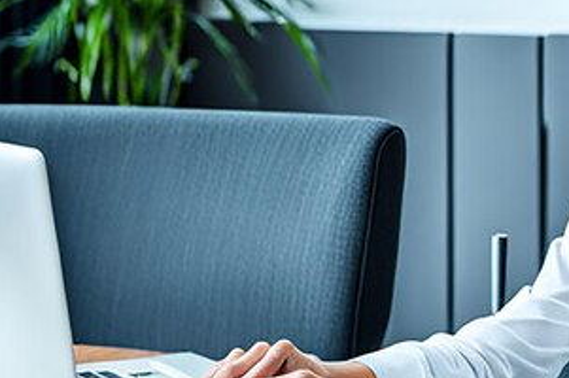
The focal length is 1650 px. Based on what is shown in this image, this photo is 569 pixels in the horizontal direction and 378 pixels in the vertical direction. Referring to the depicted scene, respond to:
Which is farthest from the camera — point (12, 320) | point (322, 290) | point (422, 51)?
point (422, 51)

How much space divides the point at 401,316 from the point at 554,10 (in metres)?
0.91

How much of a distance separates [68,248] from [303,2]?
2023 mm

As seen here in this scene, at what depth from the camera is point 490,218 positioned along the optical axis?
4274 mm

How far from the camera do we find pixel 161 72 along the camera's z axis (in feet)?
15.1

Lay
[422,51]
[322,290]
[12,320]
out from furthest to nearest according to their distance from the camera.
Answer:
[422,51]
[322,290]
[12,320]

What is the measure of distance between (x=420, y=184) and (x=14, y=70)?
1.18 metres

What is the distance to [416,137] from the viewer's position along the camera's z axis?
172 inches

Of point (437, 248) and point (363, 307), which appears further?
point (437, 248)

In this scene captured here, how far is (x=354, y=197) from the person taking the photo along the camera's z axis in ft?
8.00

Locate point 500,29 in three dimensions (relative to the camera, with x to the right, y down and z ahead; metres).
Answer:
(0.56, -0.41, 4.24)

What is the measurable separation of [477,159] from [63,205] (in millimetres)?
1815

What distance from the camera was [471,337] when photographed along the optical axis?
1896mm

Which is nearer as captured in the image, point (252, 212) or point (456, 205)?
point (252, 212)

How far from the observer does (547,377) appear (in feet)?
6.42

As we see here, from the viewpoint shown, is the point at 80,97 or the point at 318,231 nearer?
the point at 318,231

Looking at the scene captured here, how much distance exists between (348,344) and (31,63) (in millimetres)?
2460

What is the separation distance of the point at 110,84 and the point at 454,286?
106cm

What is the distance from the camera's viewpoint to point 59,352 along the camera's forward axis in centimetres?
147

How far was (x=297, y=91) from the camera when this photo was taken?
4.55 m

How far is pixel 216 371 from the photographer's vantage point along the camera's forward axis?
167 cm

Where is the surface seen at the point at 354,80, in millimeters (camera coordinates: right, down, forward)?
(189, -293, 4450)

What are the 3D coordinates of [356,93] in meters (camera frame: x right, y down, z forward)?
(0.19, -0.26, 4.45)
